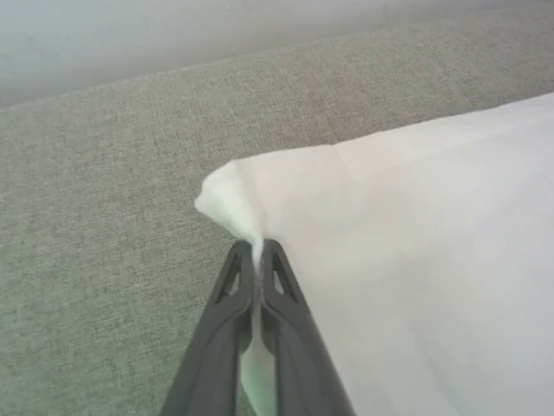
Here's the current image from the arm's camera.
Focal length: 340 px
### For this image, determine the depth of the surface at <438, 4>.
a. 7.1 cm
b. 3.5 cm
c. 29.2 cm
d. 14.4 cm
c.

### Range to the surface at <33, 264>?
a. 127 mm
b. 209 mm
a.

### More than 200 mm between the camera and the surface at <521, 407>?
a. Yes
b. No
b.

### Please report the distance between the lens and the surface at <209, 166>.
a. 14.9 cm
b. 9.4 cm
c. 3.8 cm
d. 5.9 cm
a.

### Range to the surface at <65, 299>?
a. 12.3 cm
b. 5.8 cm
a.

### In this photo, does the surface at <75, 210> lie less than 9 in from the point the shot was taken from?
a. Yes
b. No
a.

